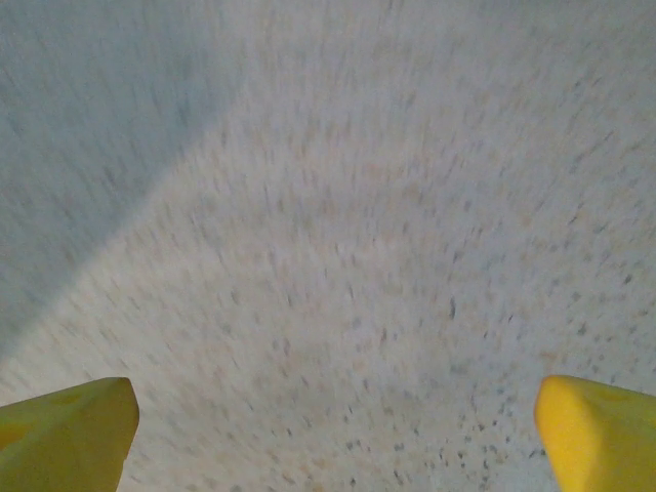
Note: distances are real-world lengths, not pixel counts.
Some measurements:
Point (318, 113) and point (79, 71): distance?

about 117 millimetres

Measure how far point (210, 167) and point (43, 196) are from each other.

about 72 millimetres

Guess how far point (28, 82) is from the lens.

about 187 millimetres

